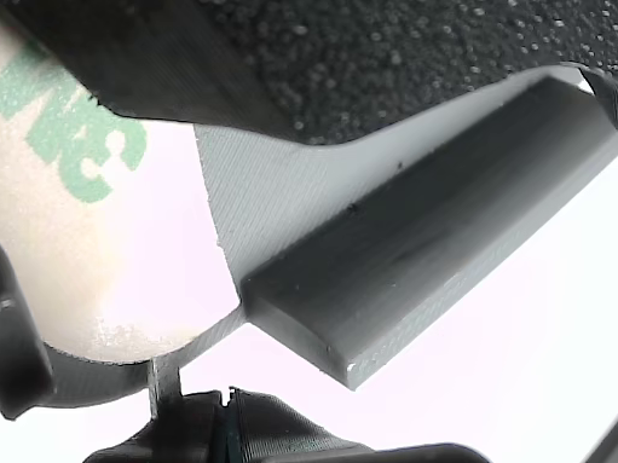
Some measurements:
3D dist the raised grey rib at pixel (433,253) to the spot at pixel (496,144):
0.033 m
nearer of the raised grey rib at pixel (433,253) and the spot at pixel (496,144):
the raised grey rib at pixel (433,253)
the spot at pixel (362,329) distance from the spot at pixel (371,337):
0.002 m
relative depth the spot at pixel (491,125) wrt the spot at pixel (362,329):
0.039 m
